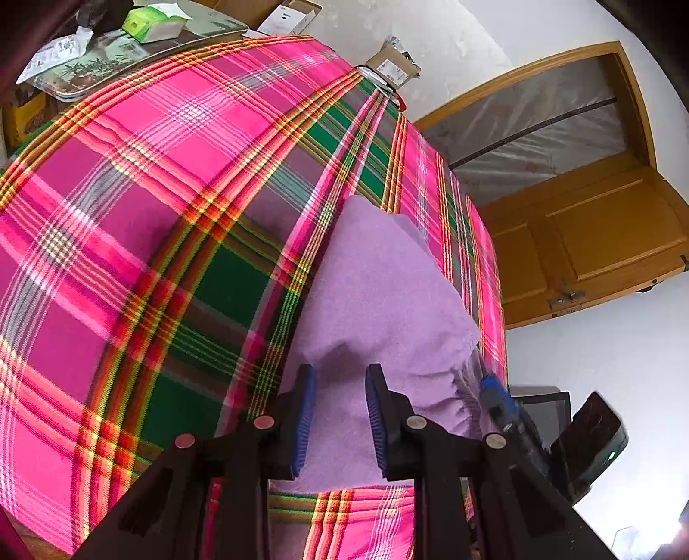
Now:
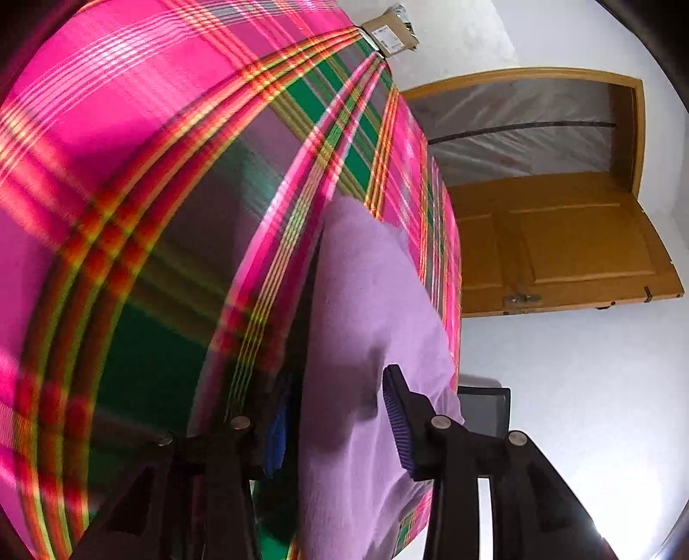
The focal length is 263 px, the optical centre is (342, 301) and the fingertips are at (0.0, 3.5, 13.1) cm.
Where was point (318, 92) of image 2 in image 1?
[331, 131]
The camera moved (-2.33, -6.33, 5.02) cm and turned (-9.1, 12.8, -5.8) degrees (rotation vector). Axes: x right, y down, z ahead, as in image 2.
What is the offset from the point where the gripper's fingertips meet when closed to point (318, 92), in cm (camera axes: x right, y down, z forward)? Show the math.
Same point in image 1: (331, 131)
Lens distortion: too large to triangulate
Depth by eye ≈ 16.5 cm
Right of the camera ≈ -2.0 cm
Down from the camera ≈ -17.1 cm
From the fingertips = (right, down, depth) − fingertips = (-2.0, -17.1, 16.5) − (0.0, 3.5, 13.1) = (-2.0, -20.6, 3.4) cm
Would the fingertips close on that exact spot? no
